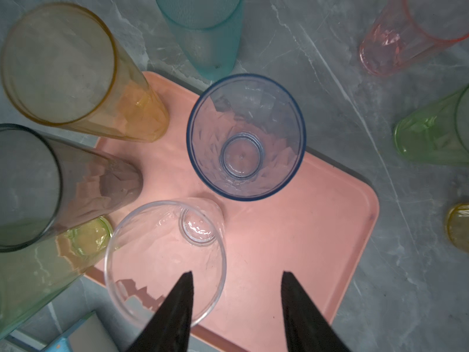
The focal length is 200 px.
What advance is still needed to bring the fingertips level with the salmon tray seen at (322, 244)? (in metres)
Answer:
0.137 metres
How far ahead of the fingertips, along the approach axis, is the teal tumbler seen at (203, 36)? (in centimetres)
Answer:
14.5 centimetres
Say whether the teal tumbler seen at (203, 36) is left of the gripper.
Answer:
yep
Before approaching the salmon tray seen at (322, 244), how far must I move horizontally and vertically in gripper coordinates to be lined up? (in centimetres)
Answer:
12.1 centimetres to the right; 12.0 centimetres down
